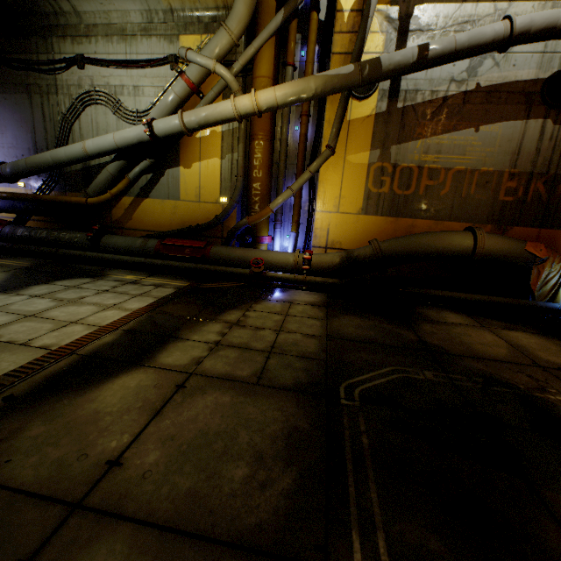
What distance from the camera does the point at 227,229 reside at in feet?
29.1

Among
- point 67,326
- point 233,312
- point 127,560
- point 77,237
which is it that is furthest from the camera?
point 77,237

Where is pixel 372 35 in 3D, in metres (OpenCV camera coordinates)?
(2.34, -6.26, 7.17)

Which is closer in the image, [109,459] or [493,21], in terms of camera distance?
[109,459]

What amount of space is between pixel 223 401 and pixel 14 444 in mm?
1555

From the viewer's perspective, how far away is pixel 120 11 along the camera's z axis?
7922mm

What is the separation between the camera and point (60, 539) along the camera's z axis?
1.53m

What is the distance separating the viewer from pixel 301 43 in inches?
309

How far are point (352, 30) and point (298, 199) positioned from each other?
4.38m

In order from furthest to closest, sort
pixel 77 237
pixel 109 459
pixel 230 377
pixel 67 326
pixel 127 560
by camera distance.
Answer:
pixel 77 237 > pixel 67 326 > pixel 230 377 > pixel 109 459 > pixel 127 560

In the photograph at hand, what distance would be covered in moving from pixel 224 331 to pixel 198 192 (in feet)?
19.6

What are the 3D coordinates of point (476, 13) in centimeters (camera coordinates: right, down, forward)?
(470, -641, 673)

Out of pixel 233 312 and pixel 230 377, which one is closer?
pixel 230 377

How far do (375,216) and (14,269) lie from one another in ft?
30.9

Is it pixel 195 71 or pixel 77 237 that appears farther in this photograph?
pixel 77 237

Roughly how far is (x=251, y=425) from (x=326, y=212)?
271 inches

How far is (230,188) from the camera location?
859 centimetres

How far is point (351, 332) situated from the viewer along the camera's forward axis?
15.2 ft

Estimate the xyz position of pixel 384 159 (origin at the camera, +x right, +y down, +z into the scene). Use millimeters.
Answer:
(2866, -3325, 7738)

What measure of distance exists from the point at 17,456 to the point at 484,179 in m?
9.92

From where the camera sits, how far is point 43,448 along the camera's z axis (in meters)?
2.07

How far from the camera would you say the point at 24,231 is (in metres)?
8.71

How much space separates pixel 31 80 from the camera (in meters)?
8.87
